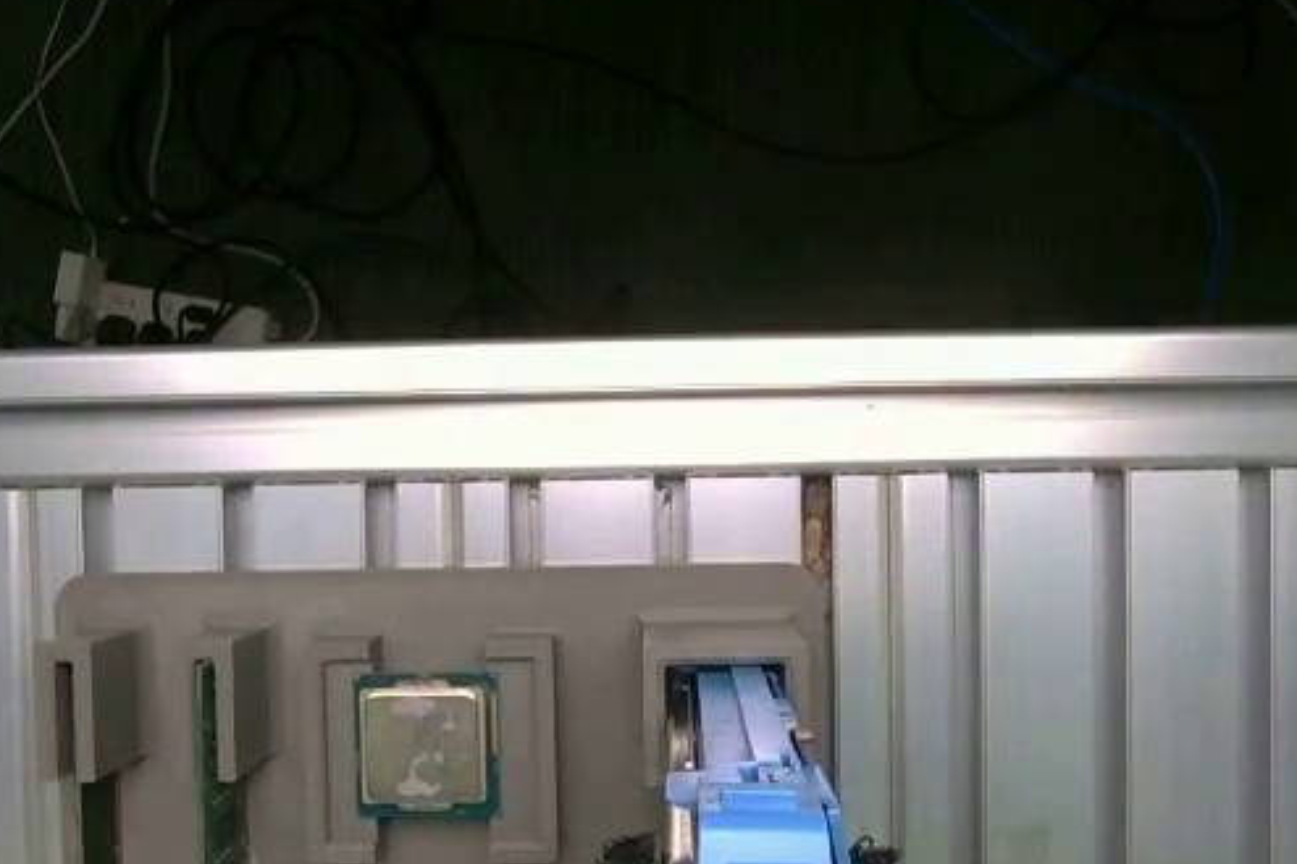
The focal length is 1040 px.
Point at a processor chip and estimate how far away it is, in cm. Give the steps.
Position in the image: (424, 728)
Edges: (426, 676), (426, 815)
Apparent size = 815 − 676 = 139 px
Actual size ≈ 3.6 cm
Depth = focal length × actual size ÷ apparent size = 1040 × 3.6 ÷ 139 = 26.9 cm
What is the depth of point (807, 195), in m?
1.091
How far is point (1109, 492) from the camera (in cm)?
28.2
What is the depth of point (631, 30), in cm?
108.9
